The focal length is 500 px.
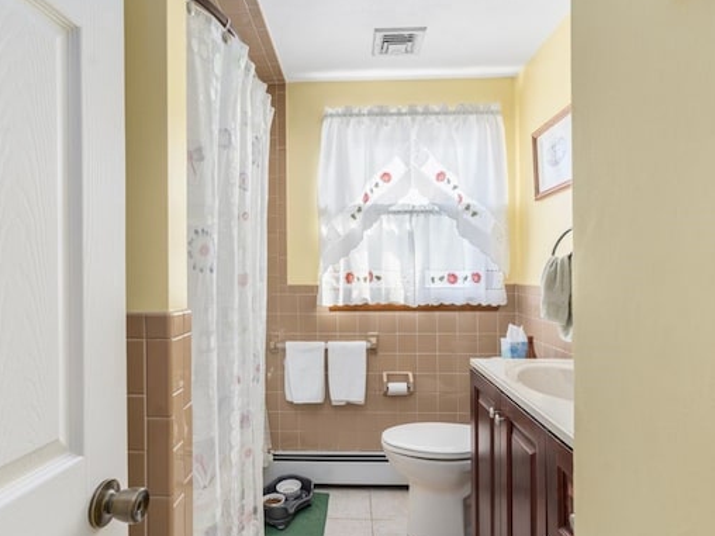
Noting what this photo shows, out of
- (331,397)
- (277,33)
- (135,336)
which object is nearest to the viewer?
(135,336)

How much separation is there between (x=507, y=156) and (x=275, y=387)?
187cm

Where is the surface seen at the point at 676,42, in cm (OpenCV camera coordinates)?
(36, -26, 59)

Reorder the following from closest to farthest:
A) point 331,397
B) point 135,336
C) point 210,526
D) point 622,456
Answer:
point 622,456 → point 135,336 → point 210,526 → point 331,397

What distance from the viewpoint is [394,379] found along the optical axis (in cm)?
285

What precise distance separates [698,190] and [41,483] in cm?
79

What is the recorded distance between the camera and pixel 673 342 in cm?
60

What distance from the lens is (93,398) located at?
0.65 metres

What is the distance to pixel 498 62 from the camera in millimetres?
2706

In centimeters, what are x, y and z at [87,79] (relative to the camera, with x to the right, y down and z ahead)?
(-36, -25, 65)

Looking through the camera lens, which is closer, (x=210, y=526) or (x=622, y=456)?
(x=622, y=456)

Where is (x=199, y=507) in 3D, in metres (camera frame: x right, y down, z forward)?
(-0.45, 0.68, 1.42)

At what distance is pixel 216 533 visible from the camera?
4.88 feet

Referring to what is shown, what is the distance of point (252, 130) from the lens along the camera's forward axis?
6.49 feet

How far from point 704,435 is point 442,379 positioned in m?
2.35

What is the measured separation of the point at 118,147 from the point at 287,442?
2427mm

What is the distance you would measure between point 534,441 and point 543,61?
1921 mm

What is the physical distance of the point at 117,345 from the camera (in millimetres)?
727

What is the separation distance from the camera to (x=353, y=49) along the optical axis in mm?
2504

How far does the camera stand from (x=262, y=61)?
258cm

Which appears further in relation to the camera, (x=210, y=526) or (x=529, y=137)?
(x=529, y=137)

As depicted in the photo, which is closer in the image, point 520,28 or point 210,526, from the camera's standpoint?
point 210,526

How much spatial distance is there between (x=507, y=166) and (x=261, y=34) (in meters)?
1.50
